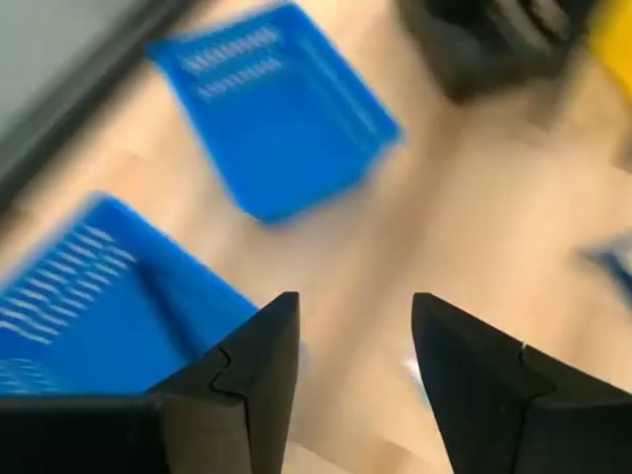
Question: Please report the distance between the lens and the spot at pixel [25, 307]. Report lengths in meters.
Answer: 0.250m

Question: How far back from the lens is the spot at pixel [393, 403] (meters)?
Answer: 0.253m

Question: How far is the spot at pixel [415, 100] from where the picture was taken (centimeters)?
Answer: 35.1cm

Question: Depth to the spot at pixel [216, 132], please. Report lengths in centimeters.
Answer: 33.5cm

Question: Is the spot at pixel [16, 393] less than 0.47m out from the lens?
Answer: yes

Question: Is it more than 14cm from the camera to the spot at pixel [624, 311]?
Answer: yes

